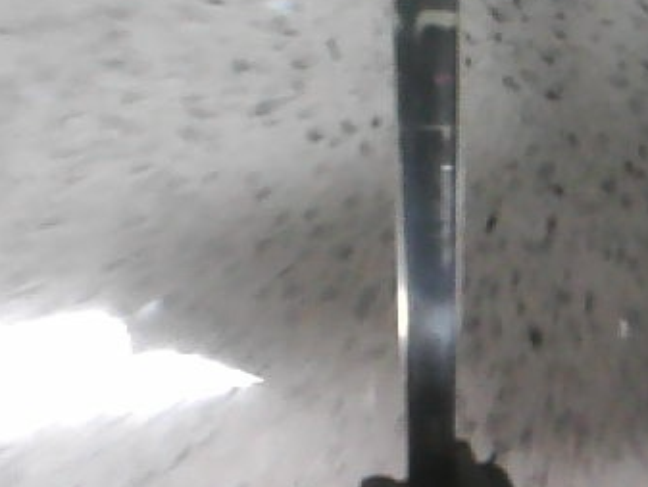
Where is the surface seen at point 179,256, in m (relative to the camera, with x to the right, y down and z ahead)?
(-0.023, 0.002, 0.153)

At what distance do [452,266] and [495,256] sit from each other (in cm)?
3.0

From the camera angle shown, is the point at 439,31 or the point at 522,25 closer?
the point at 439,31

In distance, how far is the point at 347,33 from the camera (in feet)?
0.47

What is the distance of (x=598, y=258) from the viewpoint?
149 millimetres

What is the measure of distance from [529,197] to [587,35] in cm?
2.6

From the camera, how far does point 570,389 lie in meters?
0.15

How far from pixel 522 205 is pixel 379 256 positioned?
0.02m

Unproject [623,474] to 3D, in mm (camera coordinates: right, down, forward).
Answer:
(51, 39, 156)

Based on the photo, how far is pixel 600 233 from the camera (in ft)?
0.49

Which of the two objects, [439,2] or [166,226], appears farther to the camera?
[166,226]

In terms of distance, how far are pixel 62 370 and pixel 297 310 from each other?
0.04 metres

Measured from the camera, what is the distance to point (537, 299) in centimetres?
15.1

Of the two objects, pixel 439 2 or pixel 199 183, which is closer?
pixel 439 2

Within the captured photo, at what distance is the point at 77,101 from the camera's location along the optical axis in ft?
0.49

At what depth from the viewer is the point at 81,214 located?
0.15m

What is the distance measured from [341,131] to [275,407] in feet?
0.15

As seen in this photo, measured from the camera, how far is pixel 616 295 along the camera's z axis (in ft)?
0.49

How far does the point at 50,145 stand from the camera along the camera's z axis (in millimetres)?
151

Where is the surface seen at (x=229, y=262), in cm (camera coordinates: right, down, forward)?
(-1.5, 0.3, 15.3)
